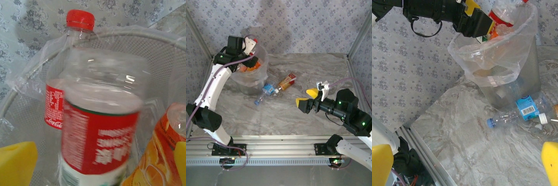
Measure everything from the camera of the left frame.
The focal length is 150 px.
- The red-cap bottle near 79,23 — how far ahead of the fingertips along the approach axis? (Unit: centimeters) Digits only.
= 10.7
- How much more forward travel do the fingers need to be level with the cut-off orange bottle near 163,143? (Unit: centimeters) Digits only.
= 1.7
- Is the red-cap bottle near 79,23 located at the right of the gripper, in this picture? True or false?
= false
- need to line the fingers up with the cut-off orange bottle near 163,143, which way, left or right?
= right
